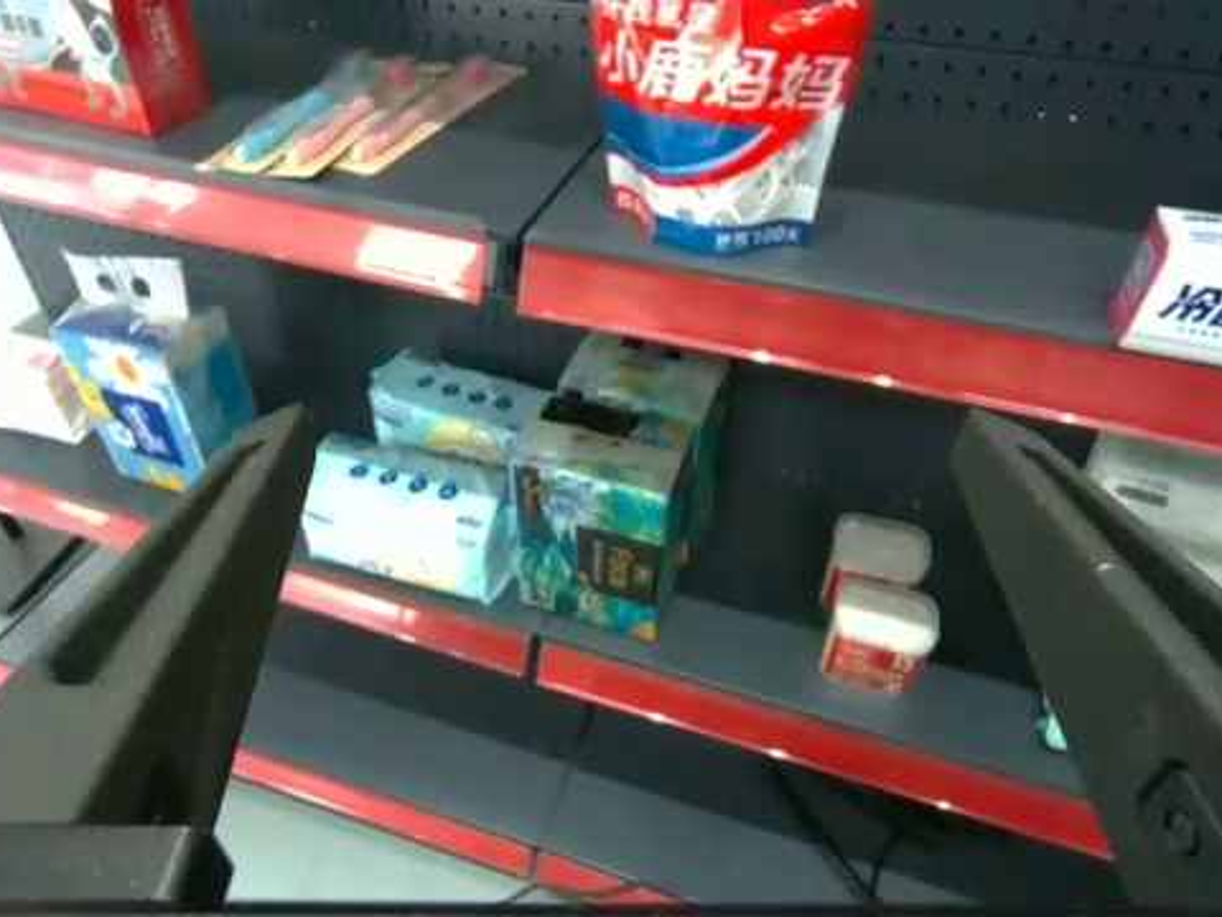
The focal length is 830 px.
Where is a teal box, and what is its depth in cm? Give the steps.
Position in the image: (406, 518)
Endpoints: (397, 579), (427, 455)
Size in pixels = sqrt((427 - 397)^2 + (579 - 455)^2) = 128 px
Real size: about 12.7 cm
Depth = focal length * real size / size in pixels = 830 * 12.7 / 128 = 82.4 cm
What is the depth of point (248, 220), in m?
0.56
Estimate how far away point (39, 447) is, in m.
1.04
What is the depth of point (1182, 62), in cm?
57.8
